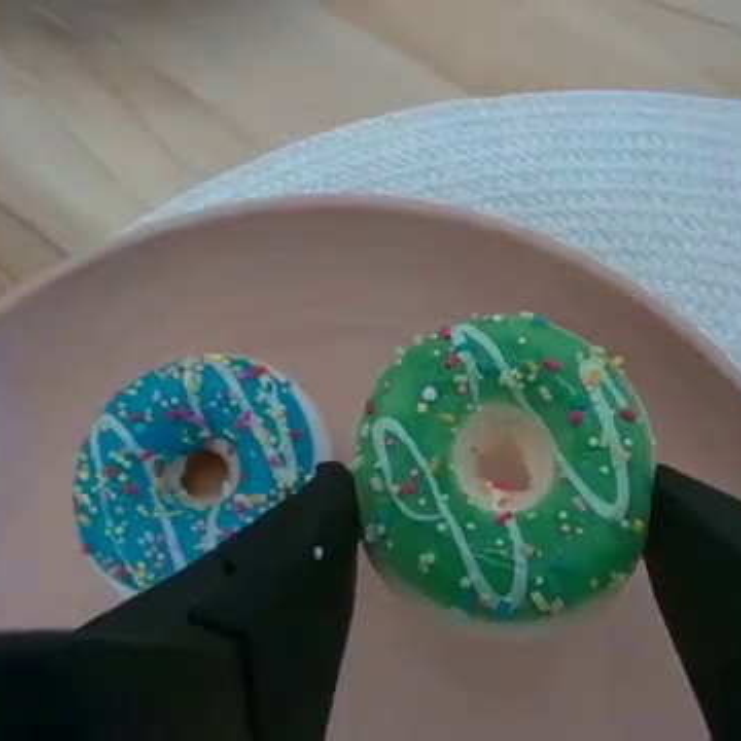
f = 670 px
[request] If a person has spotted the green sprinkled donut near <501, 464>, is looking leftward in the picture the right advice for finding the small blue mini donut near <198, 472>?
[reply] Yes
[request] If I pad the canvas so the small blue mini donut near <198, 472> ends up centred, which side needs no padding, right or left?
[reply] Right
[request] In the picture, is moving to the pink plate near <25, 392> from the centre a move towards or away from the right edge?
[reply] Away from
